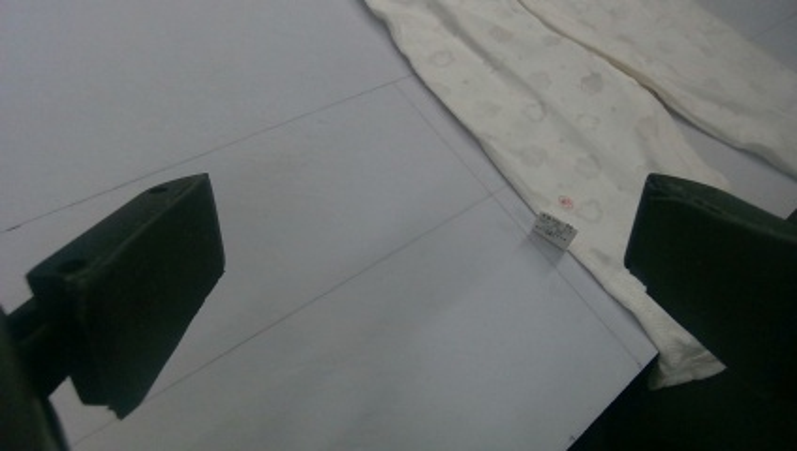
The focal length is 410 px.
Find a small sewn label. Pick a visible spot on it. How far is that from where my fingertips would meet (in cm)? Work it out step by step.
Where the fingertips would meet: at (416, 207), depth: about 10.8 cm
Small sewn label: at (555, 230), depth: about 19.8 cm
Ahead = object depth - fingertip depth = 19.8 - 10.8 = 9.0 cm
Right of the fingertips: about 7.2 cm
Down from the fingertips: about 0.7 cm
Straight-line distance = sqrt(ahead^2 + right^2 + down^2) = sqrt(9.0^2 + 7.2^2 + 0.7^2) = 11.5 cm
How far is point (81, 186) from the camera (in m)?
0.181
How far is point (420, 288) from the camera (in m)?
0.185
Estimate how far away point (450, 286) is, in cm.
18.8
